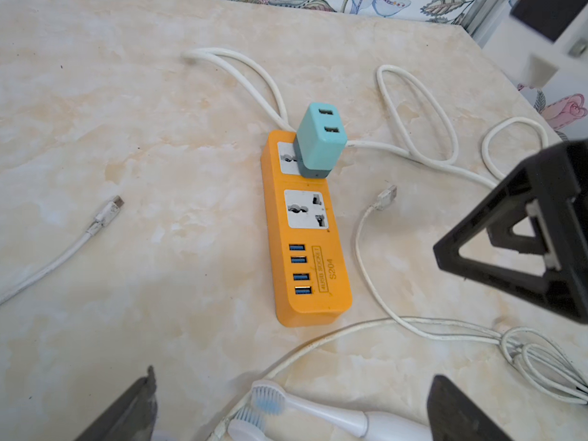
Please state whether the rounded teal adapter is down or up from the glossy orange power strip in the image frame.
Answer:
Up
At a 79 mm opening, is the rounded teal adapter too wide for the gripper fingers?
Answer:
Nope
